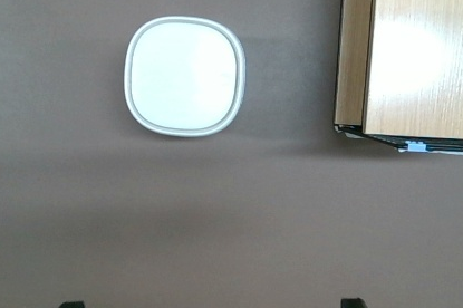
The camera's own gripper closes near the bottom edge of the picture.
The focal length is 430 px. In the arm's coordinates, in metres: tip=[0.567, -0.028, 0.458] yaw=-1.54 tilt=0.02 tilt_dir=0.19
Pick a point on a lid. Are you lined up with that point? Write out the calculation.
Lid: at (184, 80)
Spot straight below the gripper: (240, 150)
Gap right in the picture ≈ -0.057 m
Gap up in the picture ≈ 0.093 m
Picture right, in the arm's axes = (cos(yaw), sin(yaw)) = (cos(-1.54), sin(-1.54)) = (0.031, -1.000)
Picture up, in the arm's axes = (-sin(yaw), cos(yaw)) = (1.000, 0.031)
Move = gap right × picture right + gap up × picture up = -0.057 × (0.031, -1.000) + 0.093 × (1.000, 0.031) = (0.091, 0.060) m
Target = tip + move = (0.567, -0.028) + (0.091, 0.060) = (0.658, 0.032) m
Distance to move = √(0.091² + 0.060²) = 0.109 m
Lined up (within 0.02 m)? 0.109 ≥ 0.02, so no
